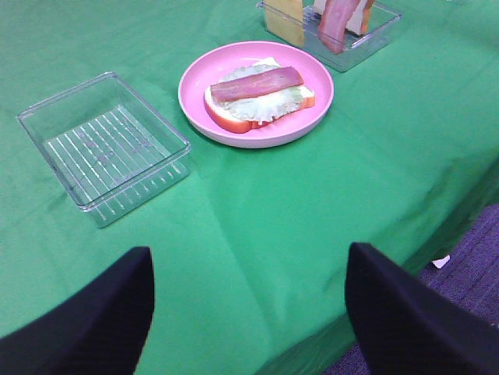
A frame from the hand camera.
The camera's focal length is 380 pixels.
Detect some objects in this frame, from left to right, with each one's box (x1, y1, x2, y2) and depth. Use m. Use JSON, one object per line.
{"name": "clear plastic basket", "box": [17, 73, 190, 227], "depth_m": 0.492}
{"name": "pink plate", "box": [179, 41, 334, 148], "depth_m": 0.574}
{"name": "bread slice", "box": [204, 58, 315, 134], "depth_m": 0.497}
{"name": "ham slice", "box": [211, 66, 303, 102], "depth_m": 0.525}
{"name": "white lettuce slice", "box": [217, 57, 310, 124], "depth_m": 0.502}
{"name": "clear plastic basket", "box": [257, 1, 402, 72], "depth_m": 0.563}
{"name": "ham slice", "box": [318, 0, 360, 54], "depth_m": 0.555}

